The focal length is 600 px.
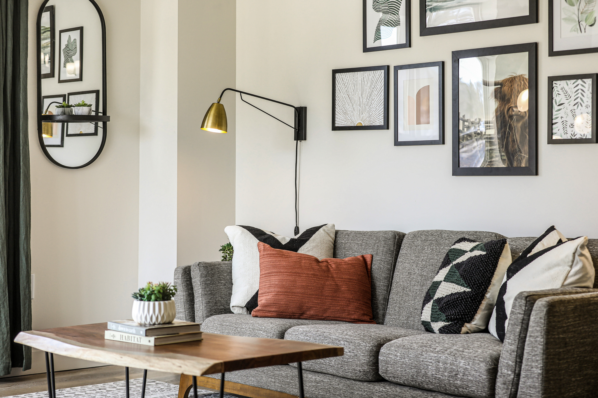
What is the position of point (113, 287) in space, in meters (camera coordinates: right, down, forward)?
(-1.17, 0.56, 3.82)

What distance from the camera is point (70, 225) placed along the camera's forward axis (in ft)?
11.8

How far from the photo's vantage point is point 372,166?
353 cm

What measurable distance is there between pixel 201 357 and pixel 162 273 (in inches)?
88.3

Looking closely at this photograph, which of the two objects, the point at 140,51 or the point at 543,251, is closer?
the point at 543,251

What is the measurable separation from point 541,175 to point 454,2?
104 centimetres

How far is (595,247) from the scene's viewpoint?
2.52 metres

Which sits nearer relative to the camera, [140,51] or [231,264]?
[231,264]

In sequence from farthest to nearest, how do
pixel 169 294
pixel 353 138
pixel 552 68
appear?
pixel 353 138 → pixel 552 68 → pixel 169 294

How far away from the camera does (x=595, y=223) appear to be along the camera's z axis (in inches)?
113

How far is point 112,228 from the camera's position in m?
3.81

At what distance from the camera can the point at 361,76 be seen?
3.58m

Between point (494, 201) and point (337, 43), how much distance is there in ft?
4.43

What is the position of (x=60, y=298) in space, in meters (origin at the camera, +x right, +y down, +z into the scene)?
(-1.40, 0.58, 3.53)

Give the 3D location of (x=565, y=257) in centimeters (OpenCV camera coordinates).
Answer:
(99, 22, 225)

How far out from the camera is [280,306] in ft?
9.43

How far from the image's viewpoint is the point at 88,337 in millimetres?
2039

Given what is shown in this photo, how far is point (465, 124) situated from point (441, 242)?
2.35 feet

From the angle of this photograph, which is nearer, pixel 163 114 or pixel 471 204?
pixel 471 204

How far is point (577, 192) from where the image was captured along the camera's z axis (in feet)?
9.59

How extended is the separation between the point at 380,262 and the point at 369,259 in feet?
0.18

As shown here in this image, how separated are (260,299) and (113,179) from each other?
4.85 ft

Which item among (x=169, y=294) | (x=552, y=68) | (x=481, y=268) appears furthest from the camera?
(x=552, y=68)
